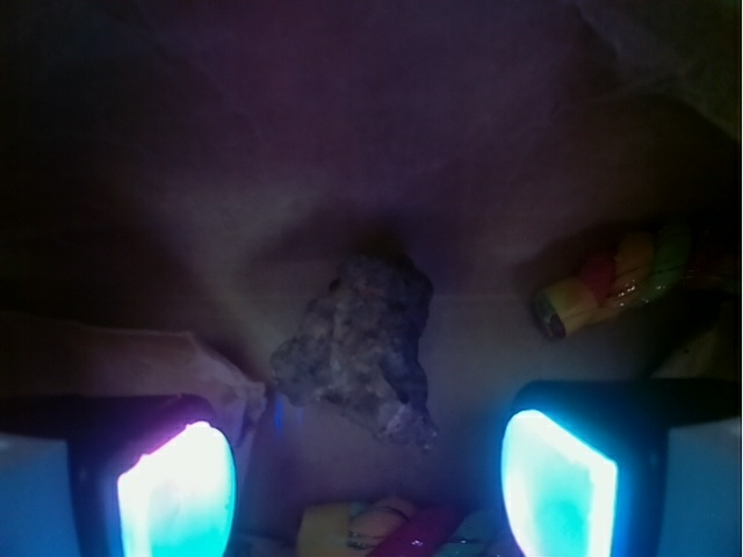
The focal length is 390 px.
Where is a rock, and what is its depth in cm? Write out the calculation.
Pixel: (350, 356)
Opposite edges: (272, 355), (417, 351)
Size in pixels = √((417 - 272)² + (355 - 351)²) = 145 px
Real size ≈ 2.9 cm
Depth = focal length × real size / size in pixels = 390 × 2.9 / 145 = 7.8 cm
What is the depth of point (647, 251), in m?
0.086
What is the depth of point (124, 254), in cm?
9.7
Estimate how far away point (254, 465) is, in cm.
9.5
